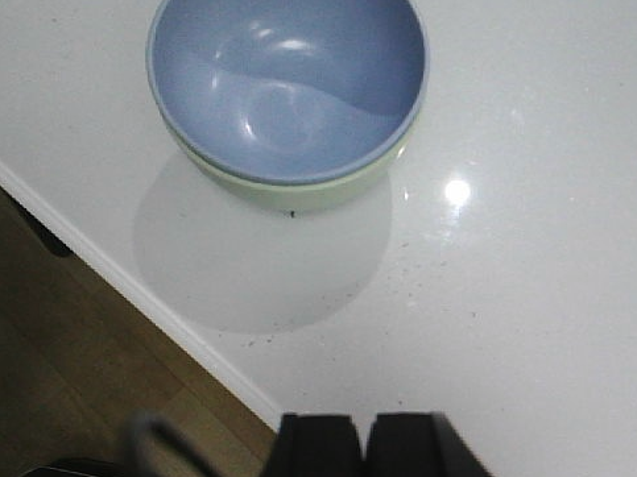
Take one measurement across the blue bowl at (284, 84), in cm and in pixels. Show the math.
Physical size ≈ 12.7 cm
Edges: (152, 86), (424, 86)
Apparent size = 424 − 152 = 272 px
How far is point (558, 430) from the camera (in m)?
0.32
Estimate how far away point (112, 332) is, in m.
1.05
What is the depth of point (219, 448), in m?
0.99
